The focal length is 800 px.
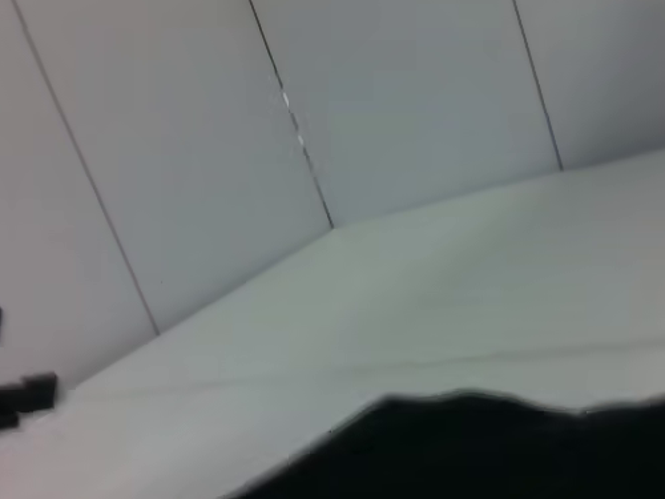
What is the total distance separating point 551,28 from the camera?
1047mm

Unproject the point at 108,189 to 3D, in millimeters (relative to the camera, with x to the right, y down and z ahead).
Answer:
(-288, -77, 1044)

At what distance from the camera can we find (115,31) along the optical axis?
107.9 cm

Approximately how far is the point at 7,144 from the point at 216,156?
0.318 meters

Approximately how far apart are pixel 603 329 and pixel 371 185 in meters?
0.790

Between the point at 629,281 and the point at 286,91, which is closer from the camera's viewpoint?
the point at 629,281

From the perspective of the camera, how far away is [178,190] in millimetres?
1129

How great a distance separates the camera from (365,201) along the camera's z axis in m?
1.318

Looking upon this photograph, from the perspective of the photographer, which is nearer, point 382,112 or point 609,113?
point 609,113

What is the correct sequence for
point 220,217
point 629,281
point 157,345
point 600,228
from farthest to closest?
1. point 220,217
2. point 157,345
3. point 600,228
4. point 629,281

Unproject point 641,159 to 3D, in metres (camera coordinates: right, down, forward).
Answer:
(0.390, -0.114, 1.024)

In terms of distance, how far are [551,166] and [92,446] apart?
28.64 inches

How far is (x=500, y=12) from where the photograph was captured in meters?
1.074

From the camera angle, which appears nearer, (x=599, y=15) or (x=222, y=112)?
(x=599, y=15)

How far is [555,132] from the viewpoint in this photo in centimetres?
110.3

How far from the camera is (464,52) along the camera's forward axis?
112.2cm

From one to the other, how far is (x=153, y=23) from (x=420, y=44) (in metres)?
0.374

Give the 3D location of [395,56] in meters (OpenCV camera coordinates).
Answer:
(0.092, -0.281, 1.181)

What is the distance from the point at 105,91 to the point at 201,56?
181mm

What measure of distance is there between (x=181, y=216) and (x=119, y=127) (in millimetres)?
146

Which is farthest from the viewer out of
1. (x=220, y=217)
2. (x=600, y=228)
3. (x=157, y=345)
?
(x=220, y=217)

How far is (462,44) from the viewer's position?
1119 millimetres

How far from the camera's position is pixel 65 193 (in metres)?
0.998
